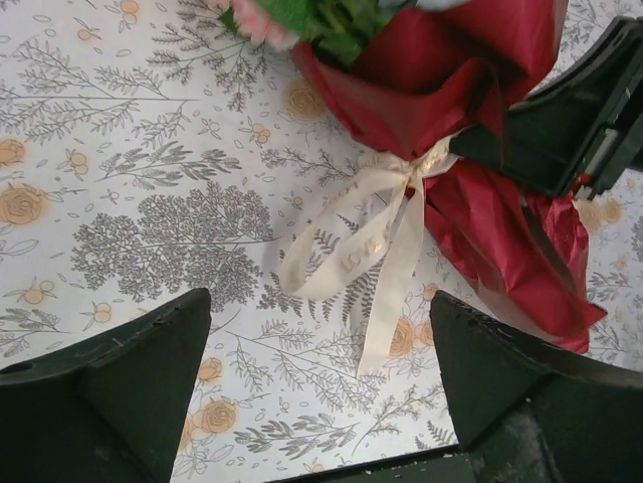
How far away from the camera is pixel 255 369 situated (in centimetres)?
33.2

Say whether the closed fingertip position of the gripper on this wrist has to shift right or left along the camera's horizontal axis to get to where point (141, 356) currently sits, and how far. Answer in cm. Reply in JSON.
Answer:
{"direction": "left", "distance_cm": 4.1}

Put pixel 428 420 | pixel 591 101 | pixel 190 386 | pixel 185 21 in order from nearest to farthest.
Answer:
pixel 190 386
pixel 591 101
pixel 185 21
pixel 428 420

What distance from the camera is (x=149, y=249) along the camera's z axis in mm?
309

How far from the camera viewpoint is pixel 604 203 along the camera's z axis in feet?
1.557

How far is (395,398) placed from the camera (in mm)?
373

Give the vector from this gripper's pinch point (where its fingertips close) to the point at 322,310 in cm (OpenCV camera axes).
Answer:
(0.1, 3.9, 20.4)

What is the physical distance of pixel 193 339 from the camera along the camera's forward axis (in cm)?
12.9

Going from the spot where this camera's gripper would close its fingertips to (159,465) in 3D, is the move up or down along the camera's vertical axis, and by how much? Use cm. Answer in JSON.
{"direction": "down", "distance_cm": 4.0}

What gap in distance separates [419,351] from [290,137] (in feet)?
0.779

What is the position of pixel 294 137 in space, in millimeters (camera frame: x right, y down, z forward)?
(-25, -96, 351)

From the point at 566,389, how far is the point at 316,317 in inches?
11.51

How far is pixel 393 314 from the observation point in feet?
1.230

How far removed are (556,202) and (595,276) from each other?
0.850ft

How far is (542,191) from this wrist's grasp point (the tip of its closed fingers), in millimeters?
187

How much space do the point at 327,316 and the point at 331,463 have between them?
0.132 metres

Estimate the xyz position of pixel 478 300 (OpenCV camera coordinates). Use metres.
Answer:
(0.163, 0.058, 0.408)

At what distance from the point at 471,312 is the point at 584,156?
178mm

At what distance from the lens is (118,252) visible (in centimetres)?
30.2

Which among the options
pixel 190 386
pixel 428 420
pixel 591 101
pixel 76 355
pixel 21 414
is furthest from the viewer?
pixel 428 420

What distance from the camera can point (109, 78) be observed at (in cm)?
30.4

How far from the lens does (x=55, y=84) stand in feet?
0.960

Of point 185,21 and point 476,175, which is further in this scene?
point 185,21

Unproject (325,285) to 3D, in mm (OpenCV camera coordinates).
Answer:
(2, 34, 333)

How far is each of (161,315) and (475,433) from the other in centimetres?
9.2

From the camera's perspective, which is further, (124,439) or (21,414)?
(124,439)

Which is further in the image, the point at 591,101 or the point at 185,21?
the point at 185,21
